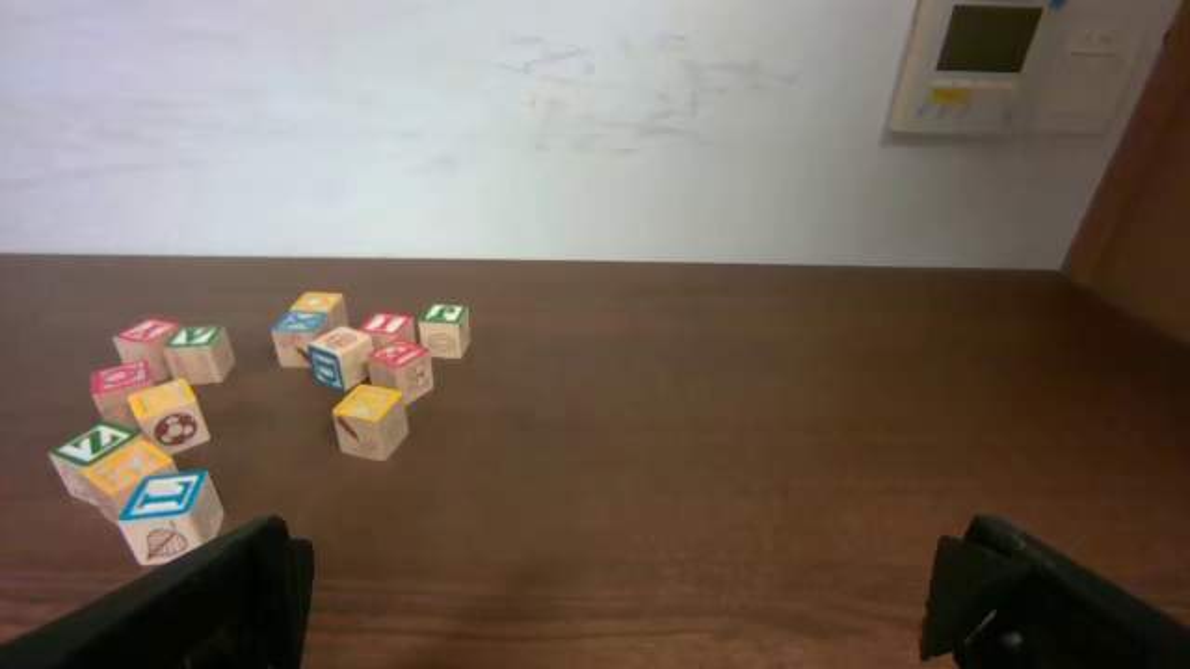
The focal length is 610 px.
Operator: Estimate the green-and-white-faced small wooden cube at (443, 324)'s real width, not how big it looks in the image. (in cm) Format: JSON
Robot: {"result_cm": 3.7}
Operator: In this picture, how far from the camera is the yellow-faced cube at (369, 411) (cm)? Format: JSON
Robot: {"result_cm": 35.0}
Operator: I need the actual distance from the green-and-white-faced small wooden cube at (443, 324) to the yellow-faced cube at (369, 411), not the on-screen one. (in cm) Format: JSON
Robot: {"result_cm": 11.2}
